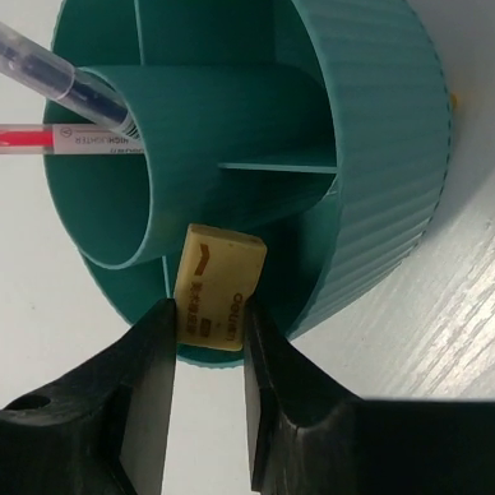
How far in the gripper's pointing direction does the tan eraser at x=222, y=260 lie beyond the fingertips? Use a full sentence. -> Moving straight along its axis, the tool tip reaches the level of the tan eraser at x=222, y=260 after 0.6 cm.
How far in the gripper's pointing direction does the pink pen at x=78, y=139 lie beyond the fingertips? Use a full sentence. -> Moving straight along its axis, the tool tip reaches the level of the pink pen at x=78, y=139 after 5.1 cm.
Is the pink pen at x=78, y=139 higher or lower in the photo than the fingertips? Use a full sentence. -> The pink pen at x=78, y=139 is higher in the photo.
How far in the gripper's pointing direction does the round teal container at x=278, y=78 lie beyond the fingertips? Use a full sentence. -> Moving straight along its axis, the tool tip reaches the level of the round teal container at x=278, y=78 after 8.3 cm.
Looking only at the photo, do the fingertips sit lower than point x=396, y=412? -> No.
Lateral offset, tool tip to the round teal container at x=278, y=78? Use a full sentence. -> To be in line with the round teal container at x=278, y=78, the fingertips should slide 2.3 cm right.
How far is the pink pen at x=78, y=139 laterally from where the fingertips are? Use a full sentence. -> Centering the tool tip on the pink pen at x=78, y=139 calls for a sideways translation of 4.4 cm left.
